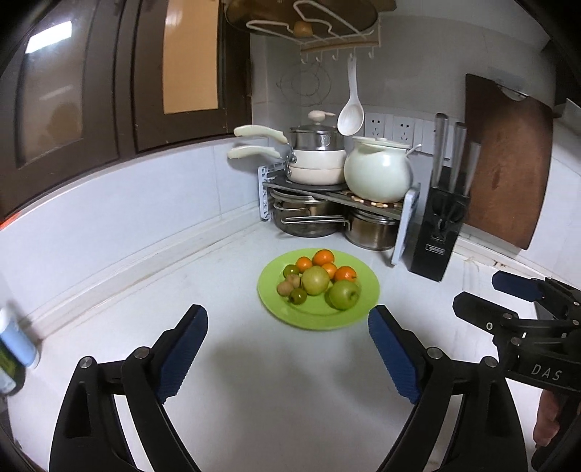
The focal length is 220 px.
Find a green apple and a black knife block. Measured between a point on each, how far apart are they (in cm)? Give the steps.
Green apple: at (344, 294), depth ≈ 33.8 cm
Black knife block: at (446, 208), depth ≈ 33.2 cm
Gap across the image ≈ 25.0 cm
Depth gap = 33.8 - 33.2 = 0.6 cm
Straight-line distance = sqrt(gap across the image^2 + depth gap^2) = sqrt(25.0^2 + 0.6^2) = 25.0 cm
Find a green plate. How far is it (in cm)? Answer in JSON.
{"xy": [311, 315], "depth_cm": 34.7}
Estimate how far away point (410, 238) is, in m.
0.574
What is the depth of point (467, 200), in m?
0.298
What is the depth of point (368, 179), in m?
0.411
